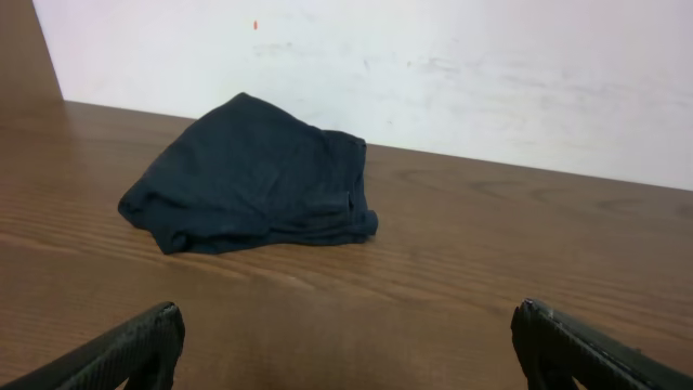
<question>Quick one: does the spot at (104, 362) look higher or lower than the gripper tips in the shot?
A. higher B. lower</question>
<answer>B.</answer>
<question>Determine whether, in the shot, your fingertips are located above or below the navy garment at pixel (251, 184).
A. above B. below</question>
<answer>B.</answer>
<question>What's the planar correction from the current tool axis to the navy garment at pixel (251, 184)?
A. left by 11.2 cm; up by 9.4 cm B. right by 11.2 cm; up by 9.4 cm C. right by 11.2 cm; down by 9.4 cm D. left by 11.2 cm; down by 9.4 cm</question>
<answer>D.</answer>
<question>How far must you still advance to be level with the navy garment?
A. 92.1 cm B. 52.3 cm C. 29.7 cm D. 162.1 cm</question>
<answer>C.</answer>
